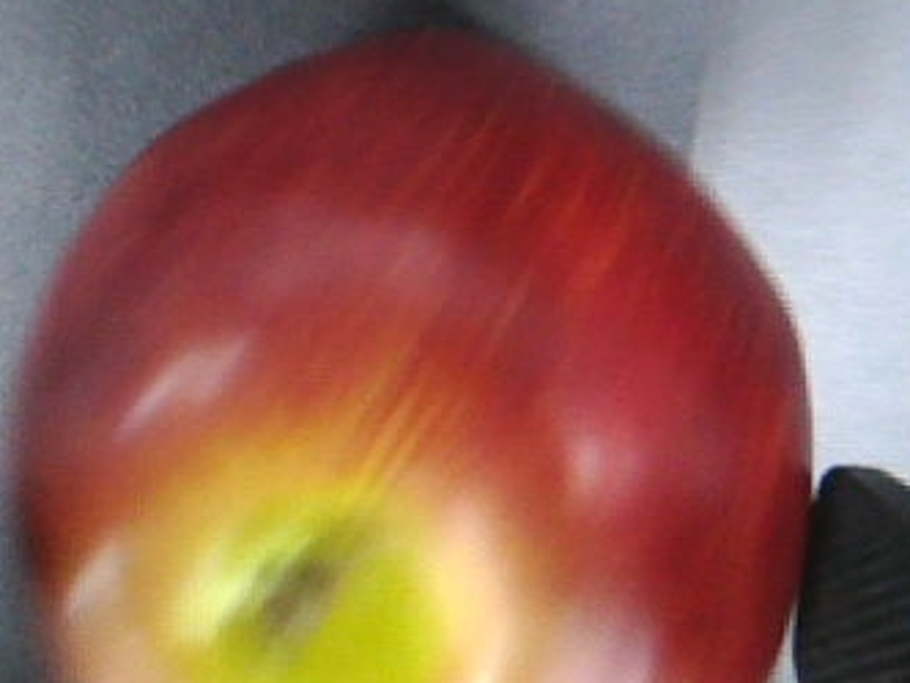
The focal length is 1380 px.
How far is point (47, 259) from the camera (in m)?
0.183
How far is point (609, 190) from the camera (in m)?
0.113
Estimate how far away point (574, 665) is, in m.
0.102
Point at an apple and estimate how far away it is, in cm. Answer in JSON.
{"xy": [415, 404], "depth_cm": 10.1}
